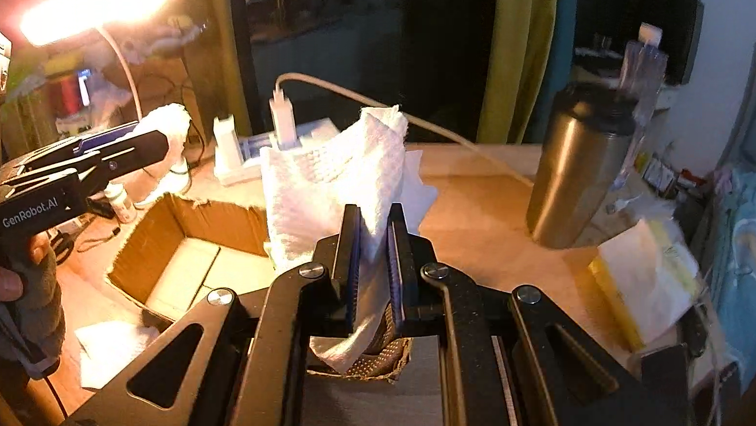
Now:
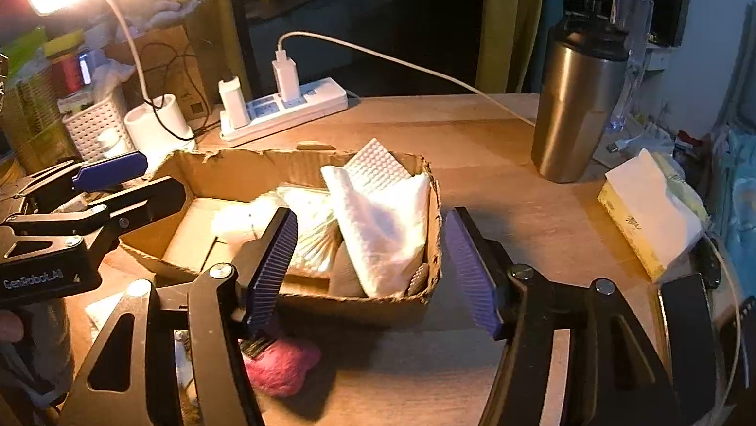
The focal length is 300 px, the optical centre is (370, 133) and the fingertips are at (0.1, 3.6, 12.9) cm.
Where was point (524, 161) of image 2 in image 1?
[517, 225]
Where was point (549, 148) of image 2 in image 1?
[543, 215]
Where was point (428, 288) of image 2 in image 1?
[396, 371]
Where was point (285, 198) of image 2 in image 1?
[271, 254]
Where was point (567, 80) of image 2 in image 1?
[568, 152]
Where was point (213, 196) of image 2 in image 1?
[201, 238]
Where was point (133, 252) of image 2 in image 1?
[122, 290]
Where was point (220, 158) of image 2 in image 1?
[209, 207]
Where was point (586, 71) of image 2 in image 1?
[588, 145]
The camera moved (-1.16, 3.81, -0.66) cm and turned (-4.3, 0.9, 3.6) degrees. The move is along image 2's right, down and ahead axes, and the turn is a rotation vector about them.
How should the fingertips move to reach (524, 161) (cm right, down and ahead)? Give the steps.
Match in image 1: (517, 225)
Lens distortion: too large to triangulate
Estimated depth ≈ 32.2 cm
Right of the camera ≈ 18.2 cm
Down from the camera ≈ 3.4 cm
Offset = (right, down, depth) - fingertips = (18.2, 3.4, 32.2) - (0.1, 3.6, 12.9) = (18.1, -0.2, 19.3) cm
Would closing now pinch that exact spot? no
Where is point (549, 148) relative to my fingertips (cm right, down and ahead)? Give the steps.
Match in image 1: (543, 215)
Lens distortion: too large to triangulate
Estimated depth ≈ 27.7 cm
Right of the camera ≈ 18.9 cm
Down from the camera ≈ 1.6 cm
Offset = (right, down, depth) - fingertips = (18.9, 1.6, 27.7) - (0.1, 3.6, 12.9) = (18.8, -2.0, 14.8) cm
Would closing now pinch that exact spot? no
